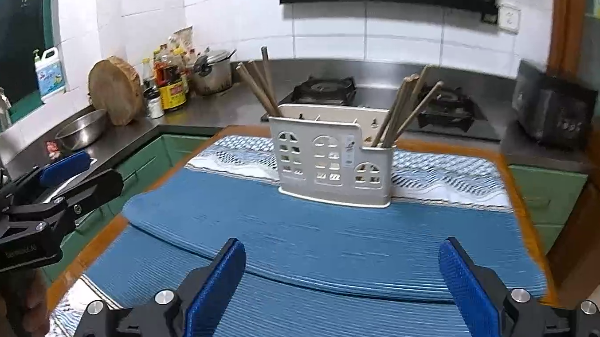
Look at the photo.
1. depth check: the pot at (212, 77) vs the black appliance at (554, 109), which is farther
The pot is farther.
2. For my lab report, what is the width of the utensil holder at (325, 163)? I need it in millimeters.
I'd say 183 mm.
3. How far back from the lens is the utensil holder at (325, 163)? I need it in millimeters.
Roughly 409 mm from the viewpoint.
